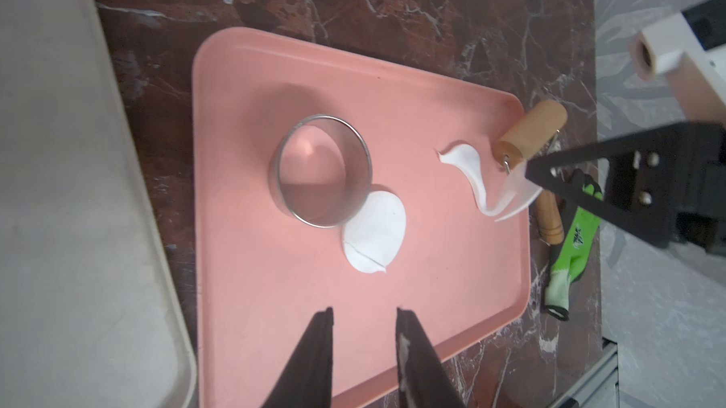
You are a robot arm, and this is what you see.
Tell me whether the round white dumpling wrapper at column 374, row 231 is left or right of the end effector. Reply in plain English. To grasp the round white dumpling wrapper at column 374, row 231, the jaws have to slide right.
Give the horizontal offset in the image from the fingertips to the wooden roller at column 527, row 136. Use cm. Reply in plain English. Laterally, the wooden roller at column 527, row 136 lies away from the gripper tips by 19 cm to the right.
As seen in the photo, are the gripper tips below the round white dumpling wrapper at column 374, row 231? Yes.
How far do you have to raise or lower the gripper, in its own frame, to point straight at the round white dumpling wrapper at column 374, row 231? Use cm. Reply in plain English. The up/down offset of the round white dumpling wrapper at column 374, row 231 from the tool axis, in the gripper's own frame, is 6 cm down.
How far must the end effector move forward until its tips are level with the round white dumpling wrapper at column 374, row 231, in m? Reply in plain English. The forward distance from the fingertips along the gripper's pointing direction to the round white dumpling wrapper at column 374, row 231 is 0.13 m.
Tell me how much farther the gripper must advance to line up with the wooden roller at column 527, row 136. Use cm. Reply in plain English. Moving straight along its axis, the tool tip reaches the level of the wooden roller at column 527, row 136 after 24 cm.
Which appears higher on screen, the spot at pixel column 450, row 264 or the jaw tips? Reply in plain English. In the picture, the spot at pixel column 450, row 264 appears higher than the jaw tips.
